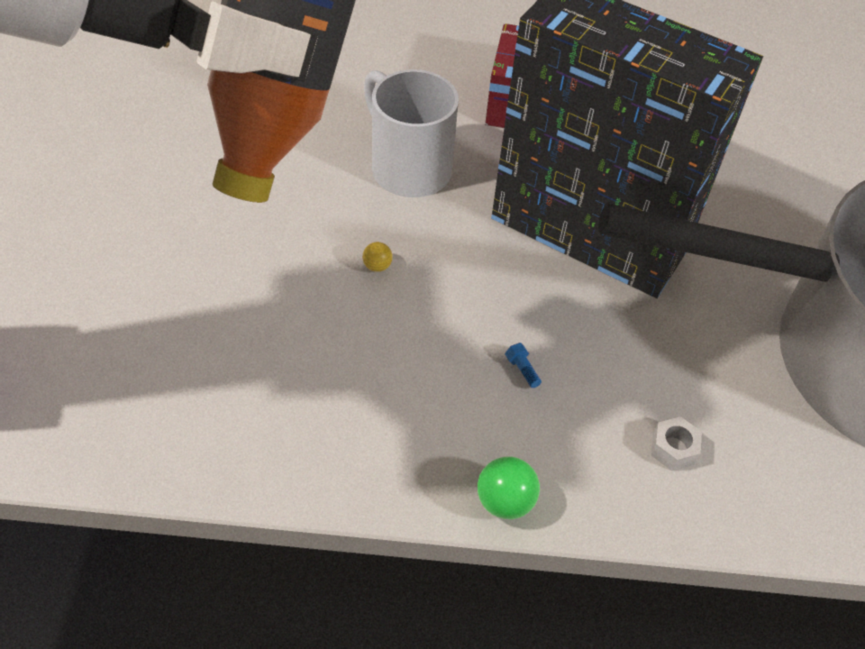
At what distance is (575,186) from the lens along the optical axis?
0.763m

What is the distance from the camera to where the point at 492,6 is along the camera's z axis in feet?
3.388

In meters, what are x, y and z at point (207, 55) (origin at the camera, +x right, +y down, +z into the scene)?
(-0.096, -0.115, 0.412)

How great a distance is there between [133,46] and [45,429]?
0.441 m

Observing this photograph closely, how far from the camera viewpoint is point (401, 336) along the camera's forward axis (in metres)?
0.764

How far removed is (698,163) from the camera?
2.239ft

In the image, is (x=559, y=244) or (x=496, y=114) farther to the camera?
(x=496, y=114)

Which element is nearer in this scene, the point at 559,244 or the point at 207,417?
the point at 207,417

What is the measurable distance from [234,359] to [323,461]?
114mm

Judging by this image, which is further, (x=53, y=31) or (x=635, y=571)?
(x=635, y=571)

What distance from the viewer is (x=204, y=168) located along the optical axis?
866 millimetres

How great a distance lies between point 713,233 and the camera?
0.668 metres

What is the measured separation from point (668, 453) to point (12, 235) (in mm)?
557

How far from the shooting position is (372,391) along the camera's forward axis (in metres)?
0.732

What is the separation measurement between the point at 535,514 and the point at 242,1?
39.6 cm

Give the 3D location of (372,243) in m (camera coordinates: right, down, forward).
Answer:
(-0.049, -0.066, 0.790)

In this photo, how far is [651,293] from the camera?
79.8 centimetres

